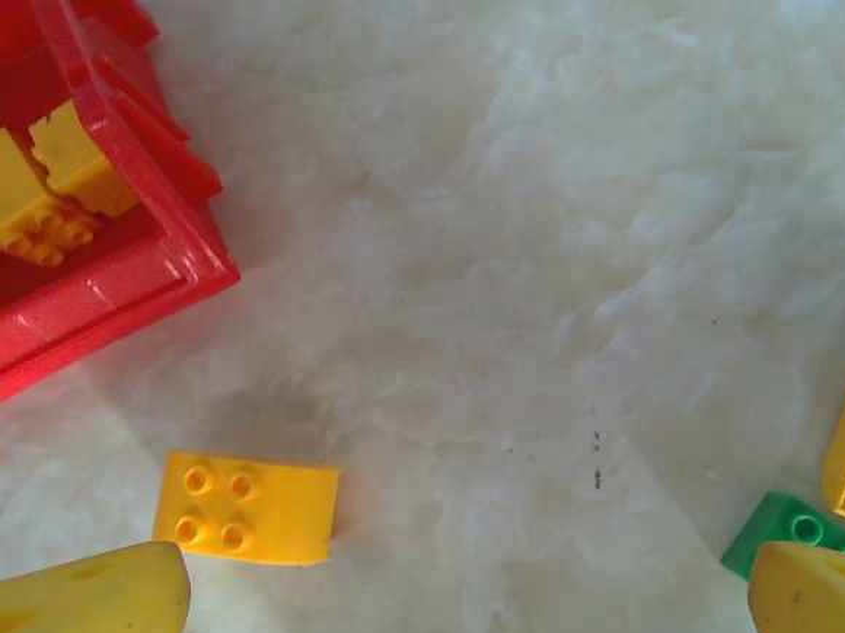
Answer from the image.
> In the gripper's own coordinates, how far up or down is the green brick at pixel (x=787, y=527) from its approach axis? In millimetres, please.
down by 54
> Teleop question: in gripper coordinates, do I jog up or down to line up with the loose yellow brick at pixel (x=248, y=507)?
down
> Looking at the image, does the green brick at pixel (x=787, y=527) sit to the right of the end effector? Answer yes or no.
Yes.
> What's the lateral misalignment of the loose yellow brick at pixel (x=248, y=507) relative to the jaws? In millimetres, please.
left by 71
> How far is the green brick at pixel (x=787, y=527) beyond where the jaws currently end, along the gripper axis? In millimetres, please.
68
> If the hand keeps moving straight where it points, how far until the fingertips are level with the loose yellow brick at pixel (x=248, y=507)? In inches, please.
3.0
